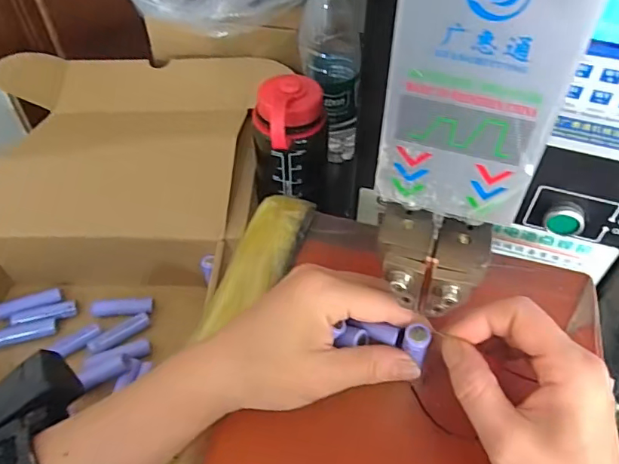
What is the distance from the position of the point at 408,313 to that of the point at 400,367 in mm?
30

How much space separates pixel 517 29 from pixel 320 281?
0.157 metres

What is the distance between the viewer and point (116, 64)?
61.0 centimetres

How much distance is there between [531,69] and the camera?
6.64 inches

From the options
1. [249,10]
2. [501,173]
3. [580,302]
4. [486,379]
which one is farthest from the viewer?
[249,10]

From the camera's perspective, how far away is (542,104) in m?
0.177

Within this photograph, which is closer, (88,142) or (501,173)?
(501,173)

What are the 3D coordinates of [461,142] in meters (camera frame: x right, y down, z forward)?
(0.065, -0.038, 0.202)

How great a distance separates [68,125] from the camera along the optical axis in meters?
0.569

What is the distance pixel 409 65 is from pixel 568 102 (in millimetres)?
173

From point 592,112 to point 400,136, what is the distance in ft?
0.557

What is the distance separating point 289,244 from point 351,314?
0.108 metres

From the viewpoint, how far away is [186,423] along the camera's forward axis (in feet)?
0.866

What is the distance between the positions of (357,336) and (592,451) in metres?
0.125

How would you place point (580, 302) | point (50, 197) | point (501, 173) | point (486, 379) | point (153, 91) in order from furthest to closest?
point (153, 91) → point (50, 197) → point (580, 302) → point (486, 379) → point (501, 173)

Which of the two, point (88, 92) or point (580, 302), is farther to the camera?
point (88, 92)

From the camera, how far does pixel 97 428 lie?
261mm

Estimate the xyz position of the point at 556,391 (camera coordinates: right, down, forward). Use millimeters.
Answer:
(111, 71, 220)

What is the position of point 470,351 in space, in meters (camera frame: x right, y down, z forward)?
(0.082, 0.060, 0.250)

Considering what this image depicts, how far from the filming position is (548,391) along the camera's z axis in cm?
22.3

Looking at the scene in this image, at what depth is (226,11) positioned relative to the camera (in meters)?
0.509

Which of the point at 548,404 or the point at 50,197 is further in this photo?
the point at 50,197

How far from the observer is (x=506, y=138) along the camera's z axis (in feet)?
0.633
